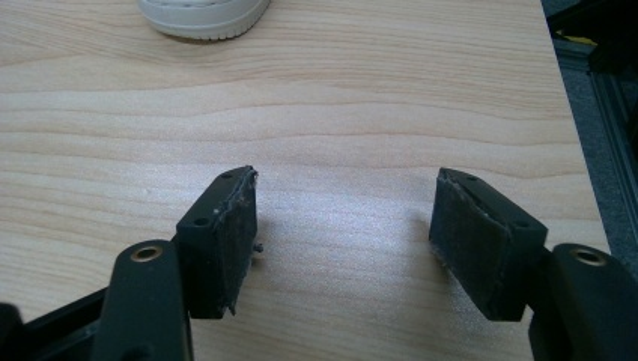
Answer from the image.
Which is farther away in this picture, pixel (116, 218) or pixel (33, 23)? pixel (33, 23)
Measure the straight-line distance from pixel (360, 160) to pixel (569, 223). ~73 mm
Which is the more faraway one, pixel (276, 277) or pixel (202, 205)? pixel (276, 277)
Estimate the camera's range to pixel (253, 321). ~94 mm
